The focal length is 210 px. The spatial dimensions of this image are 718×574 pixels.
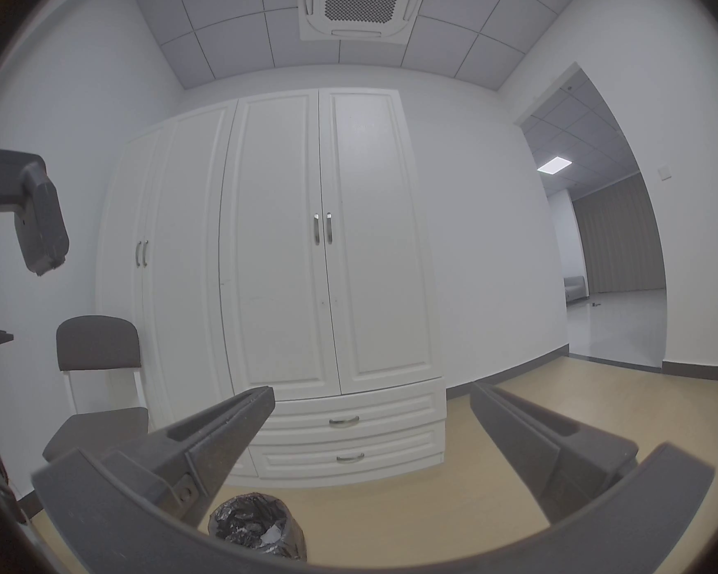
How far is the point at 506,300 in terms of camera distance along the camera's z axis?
4.614 ft

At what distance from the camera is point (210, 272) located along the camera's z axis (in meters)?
0.696

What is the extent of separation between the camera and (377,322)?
2.458 feet

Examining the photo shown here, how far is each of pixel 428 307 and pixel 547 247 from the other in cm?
169.2

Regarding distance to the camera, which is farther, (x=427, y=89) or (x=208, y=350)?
(x=427, y=89)

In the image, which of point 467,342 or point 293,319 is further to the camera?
point 467,342

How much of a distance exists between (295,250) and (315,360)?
39.3 cm

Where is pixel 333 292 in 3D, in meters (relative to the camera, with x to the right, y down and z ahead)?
(-0.089, 0.019, 0.740)

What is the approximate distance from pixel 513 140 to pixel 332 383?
2.560 metres

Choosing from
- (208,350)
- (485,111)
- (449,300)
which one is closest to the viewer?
(208,350)

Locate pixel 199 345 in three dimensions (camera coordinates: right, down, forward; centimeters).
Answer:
(-59.7, 21.9, 67.6)

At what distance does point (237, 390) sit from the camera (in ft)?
2.232

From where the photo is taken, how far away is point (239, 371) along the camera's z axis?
0.688m

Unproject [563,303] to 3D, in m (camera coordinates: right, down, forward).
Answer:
(1.935, 0.167, 1.506)

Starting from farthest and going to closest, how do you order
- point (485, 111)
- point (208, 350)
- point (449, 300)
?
point (485, 111)
point (449, 300)
point (208, 350)

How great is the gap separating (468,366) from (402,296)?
0.997 m

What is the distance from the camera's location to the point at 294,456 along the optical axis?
0.683 m

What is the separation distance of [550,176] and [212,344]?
17.233 feet

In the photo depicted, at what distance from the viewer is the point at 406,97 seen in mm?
1395

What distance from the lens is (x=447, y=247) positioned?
1.362 meters

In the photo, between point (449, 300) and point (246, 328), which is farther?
point (449, 300)

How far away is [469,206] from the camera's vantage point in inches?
55.07

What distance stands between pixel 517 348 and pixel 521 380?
258 mm
